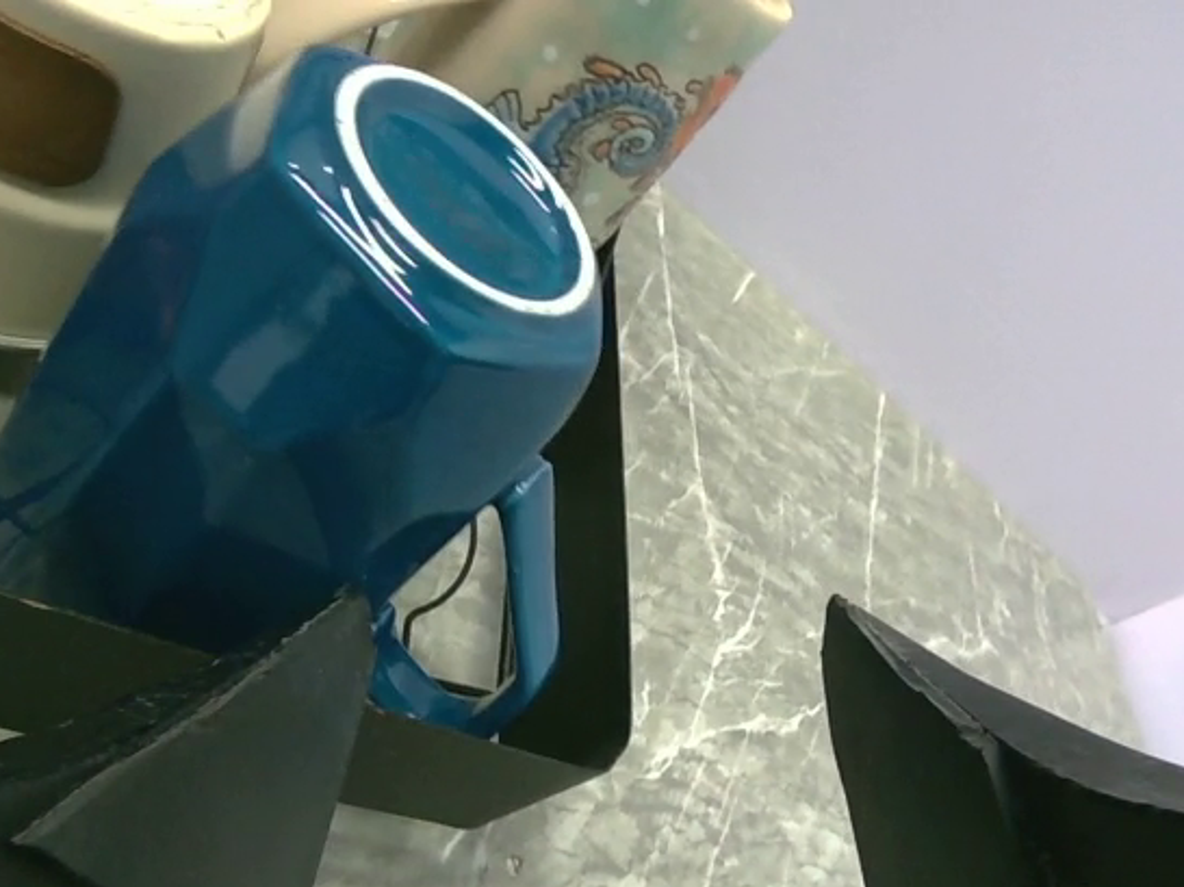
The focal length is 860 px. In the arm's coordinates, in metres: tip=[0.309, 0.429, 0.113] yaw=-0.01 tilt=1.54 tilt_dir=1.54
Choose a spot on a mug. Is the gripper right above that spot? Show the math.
Mug: at (326, 345)
Spot straight below the gripper: (427, 725)
Offset right in the image ≈ -0.060 m
Offset up in the image ≈ 0.010 m
Image right, in the arm's axes = (cos(yaw), sin(yaw)) = (cos(-0.01), sin(-0.01)) = (1.000, -0.010)
Image up, in the arm's axes = (-sin(yaw), cos(yaw)) = (0.010, 1.000)
Move = offset right * image right + offset up * image up = -0.060 * (1.000, -0.010) + 0.010 * (0.010, 1.000) = (-0.060, 0.011) m
Target = tip + move = (0.309, 0.429) + (-0.060, 0.011) = (0.249, 0.440) m
Length of the move = sqrt((-0.060)^2 + 0.011^2) = 0.061 m
Lined up (within 0.02 m)? 0.061 >= 0.02, so no
